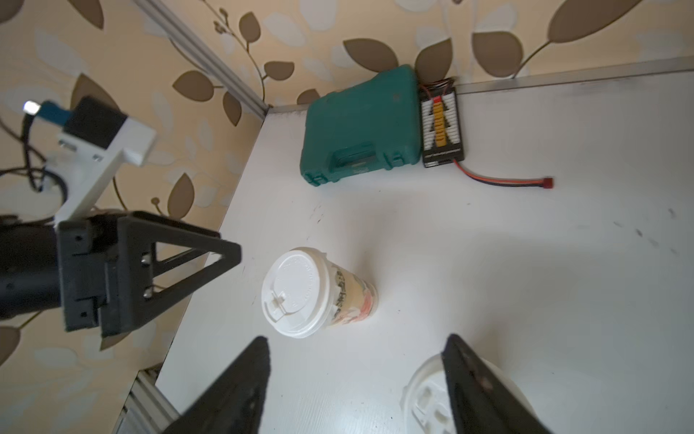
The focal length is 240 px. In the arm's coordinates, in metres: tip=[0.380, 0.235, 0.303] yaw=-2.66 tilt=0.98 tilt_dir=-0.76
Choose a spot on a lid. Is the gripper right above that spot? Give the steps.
Lid: pixel (295, 293)
Where the gripper would land: (448, 341)
Offset right in the picture ~ -0.134 m
Offset up in the picture ~ 0.044 m
Picture right, in the arm's axes = (cos(yaw), sin(yaw)) = (cos(-2.66), sin(-2.66)) = (-0.886, -0.463)
Picture up, in the arm's axes = (-sin(yaw), cos(yaw)) = (0.463, -0.886)
Move = offset right * picture right + offset up * picture up = -0.134 * (-0.886, -0.463) + 0.044 * (0.463, -0.886) = (0.139, 0.023) m
Goal = tip + move = (0.380, 0.235) + (0.139, 0.023) = (0.519, 0.258) m
Length of the move = sqrt(0.139**2 + 0.023**2) = 0.141 m
Lined up (within 0.02 m)? 0.141 >= 0.02, so no
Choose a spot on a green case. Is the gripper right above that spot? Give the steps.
Green case: pixel (362, 136)
Where the gripper would land: (448, 341)
Offset right in the picture ~ -0.098 m
Offset up in the picture ~ 0.326 m
Picture right, in the arm's axes = (cos(yaw), sin(yaw)) = (cos(-2.66), sin(-2.66)) = (-0.886, -0.463)
Picture up, in the arm's axes = (-sin(yaw), cos(yaw)) = (0.463, -0.886)
Move = offset right * picture right + offset up * picture up = -0.098 * (-0.886, -0.463) + 0.326 * (0.463, -0.886) = (0.238, -0.243) m
Goal = tip + move = (0.380, 0.235) + (0.238, -0.243) = (0.618, -0.008) m
Length of the move = sqrt(0.238**2 + (-0.243)**2) = 0.340 m
Lined up (within 0.02 m)? 0.340 >= 0.02, so no
